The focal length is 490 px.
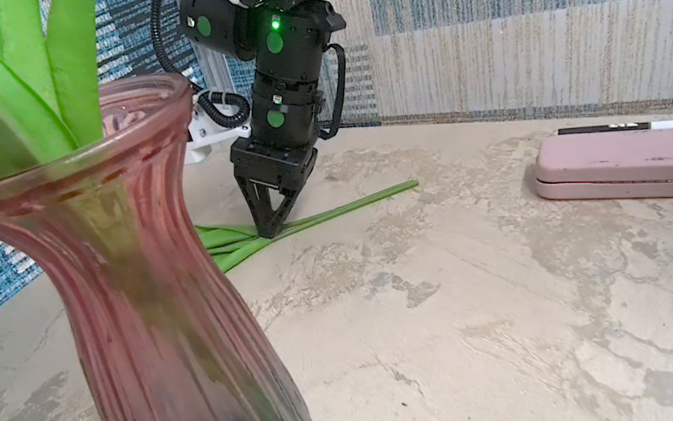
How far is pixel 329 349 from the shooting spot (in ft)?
1.20

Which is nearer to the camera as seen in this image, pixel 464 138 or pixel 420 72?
pixel 464 138

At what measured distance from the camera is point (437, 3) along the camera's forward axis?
25.91 inches

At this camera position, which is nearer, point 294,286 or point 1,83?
point 1,83

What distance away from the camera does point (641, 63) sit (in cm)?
58.9

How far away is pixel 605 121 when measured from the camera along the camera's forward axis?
21.78 inches

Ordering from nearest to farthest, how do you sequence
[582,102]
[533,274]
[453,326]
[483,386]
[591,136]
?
[483,386]
[453,326]
[533,274]
[591,136]
[582,102]

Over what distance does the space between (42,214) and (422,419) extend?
0.777 ft

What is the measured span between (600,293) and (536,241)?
0.08m

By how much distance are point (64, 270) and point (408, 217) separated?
363 millimetres

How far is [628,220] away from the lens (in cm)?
41.1

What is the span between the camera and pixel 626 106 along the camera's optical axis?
618mm

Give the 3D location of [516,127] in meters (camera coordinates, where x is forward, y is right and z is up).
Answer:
(0.606, 0.214, 0.090)

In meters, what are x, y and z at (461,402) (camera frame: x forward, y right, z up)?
(0.300, 0.077, -0.112)

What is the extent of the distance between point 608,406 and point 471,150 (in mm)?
351

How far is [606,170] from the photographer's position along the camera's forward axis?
435 mm

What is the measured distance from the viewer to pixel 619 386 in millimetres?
286

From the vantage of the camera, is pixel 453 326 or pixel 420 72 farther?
pixel 420 72

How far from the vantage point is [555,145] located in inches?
19.01

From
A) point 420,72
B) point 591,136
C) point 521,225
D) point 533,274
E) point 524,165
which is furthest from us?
point 420,72

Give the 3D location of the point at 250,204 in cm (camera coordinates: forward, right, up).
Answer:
(49.2, -8.7, 0.4)

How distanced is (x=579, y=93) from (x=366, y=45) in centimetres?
29.1

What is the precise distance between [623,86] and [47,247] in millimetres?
642
